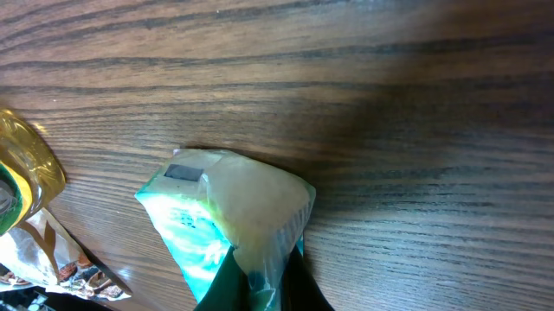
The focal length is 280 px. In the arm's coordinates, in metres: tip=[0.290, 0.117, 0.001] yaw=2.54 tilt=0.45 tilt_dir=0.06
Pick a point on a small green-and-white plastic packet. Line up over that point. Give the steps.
Small green-and-white plastic packet: at (229, 212)
Where the gripper would land: (286, 228)
Error right in the picture ≈ -0.011 m
Error up in the picture ≈ 0.026 m
Picture right, in the arm's axes = (cos(yaw), sin(yaw)) = (cos(2.54), sin(2.54)) = (-0.824, 0.566)
Picture up, in the arm's axes = (-sin(yaw), cos(yaw)) = (-0.566, -0.824)
Move = error right × picture right + error up × picture up = -0.011 × (-0.824, 0.566) + 0.026 × (-0.566, -0.824) = (-0.006, -0.028) m
Goal = tip + move = (0.290, 0.117) + (-0.006, -0.028) = (0.284, 0.089) m
Length of the move = √((-0.006)² + (-0.028)²) = 0.029 m
Already lined up (within 0.02 m)? 0.029 ≥ 0.02, so no
